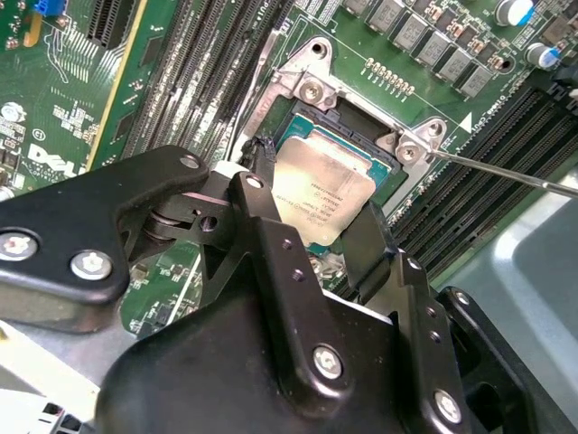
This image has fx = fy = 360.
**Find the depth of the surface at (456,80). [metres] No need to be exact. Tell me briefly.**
The surface at (456,80) is at a depth of 0.13 metres.

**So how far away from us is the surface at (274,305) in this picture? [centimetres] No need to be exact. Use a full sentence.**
From the viewpoint of this photo, the surface at (274,305) is 7 centimetres away.

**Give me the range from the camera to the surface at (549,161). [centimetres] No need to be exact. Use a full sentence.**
The estimated depth of the surface at (549,161) from the camera is 15 centimetres.

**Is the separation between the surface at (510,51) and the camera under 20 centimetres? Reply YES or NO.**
YES

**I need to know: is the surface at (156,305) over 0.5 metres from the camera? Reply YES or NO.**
NO

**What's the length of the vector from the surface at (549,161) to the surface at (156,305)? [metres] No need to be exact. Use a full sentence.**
The vector from the surface at (549,161) to the surface at (156,305) has a length of 0.21 metres.

